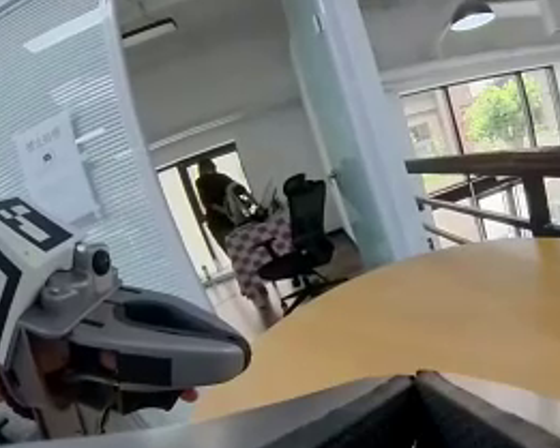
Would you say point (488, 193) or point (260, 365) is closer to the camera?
point (260, 365)

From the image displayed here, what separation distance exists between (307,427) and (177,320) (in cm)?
20.0

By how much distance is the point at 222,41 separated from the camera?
3.75m

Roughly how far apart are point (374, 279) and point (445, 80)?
392.0cm

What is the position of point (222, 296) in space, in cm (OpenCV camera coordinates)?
(-73.1, 88.3, 421.8)

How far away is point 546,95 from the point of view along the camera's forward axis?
3700 millimetres

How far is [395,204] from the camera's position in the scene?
130.9 cm

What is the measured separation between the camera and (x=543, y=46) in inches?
126.73

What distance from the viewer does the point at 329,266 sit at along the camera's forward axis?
10.008 ft

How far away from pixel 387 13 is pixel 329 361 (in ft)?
13.85

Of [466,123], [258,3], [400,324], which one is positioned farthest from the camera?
[466,123]

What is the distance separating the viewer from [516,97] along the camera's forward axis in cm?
378.9

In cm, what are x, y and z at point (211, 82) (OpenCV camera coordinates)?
(-87.3, -161.8, 387.7)

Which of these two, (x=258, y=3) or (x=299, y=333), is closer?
(x=299, y=333)

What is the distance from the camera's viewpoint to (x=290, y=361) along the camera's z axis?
27.91 inches

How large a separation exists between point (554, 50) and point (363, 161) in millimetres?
4598

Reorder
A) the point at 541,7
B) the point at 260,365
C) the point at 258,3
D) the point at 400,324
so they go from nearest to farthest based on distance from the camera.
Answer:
the point at 400,324 → the point at 260,365 → the point at 541,7 → the point at 258,3

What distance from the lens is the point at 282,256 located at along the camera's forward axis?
9.472ft

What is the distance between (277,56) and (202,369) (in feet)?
13.47

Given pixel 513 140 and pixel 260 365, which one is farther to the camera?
pixel 513 140

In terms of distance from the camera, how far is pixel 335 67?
1.33 meters

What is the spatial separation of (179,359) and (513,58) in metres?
5.14

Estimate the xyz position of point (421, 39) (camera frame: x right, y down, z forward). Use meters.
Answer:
(1.605, -2.381, 3.512)
